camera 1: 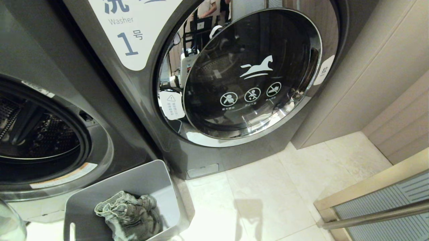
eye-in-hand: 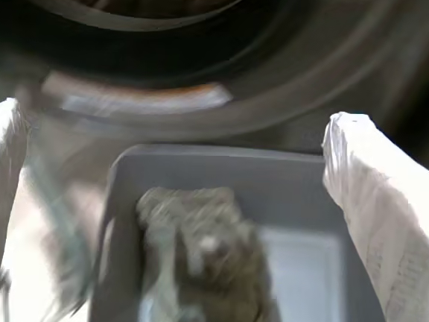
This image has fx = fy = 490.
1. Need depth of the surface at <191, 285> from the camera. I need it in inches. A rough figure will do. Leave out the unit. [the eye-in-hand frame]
30
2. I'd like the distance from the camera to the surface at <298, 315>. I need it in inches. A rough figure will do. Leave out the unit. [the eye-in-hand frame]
32
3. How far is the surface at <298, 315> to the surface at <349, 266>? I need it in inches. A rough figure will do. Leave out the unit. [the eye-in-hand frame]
4
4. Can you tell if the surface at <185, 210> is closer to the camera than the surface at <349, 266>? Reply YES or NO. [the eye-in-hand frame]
YES
